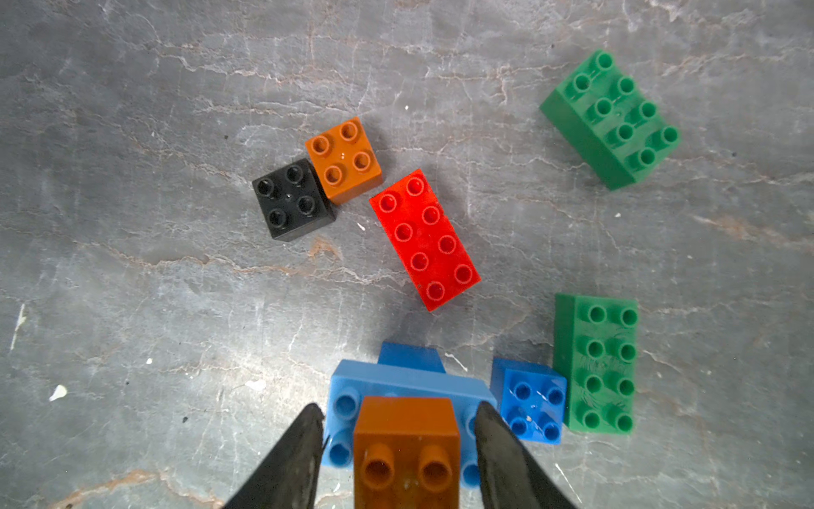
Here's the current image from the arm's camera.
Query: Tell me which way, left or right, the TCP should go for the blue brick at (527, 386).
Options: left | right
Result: right
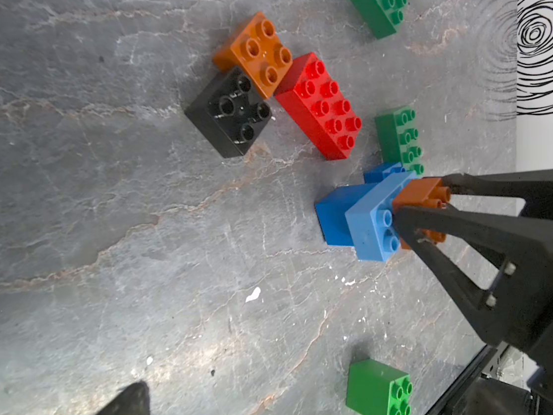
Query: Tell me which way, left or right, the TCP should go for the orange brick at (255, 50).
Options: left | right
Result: left
